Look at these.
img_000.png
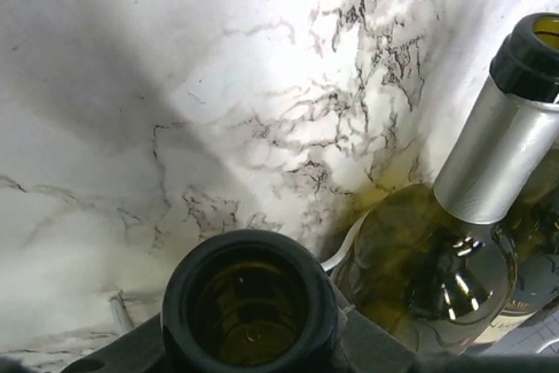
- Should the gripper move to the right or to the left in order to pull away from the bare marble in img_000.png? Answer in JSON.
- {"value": "right"}
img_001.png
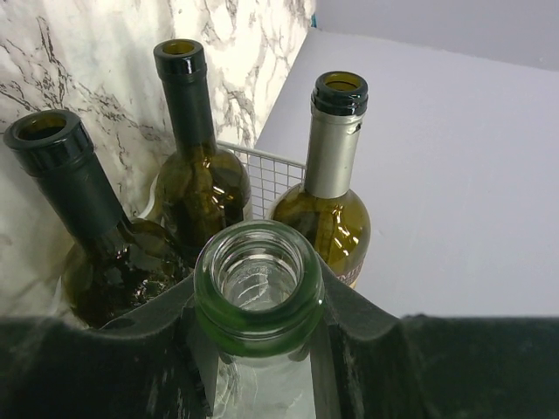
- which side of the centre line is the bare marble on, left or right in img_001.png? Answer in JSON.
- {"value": "left"}
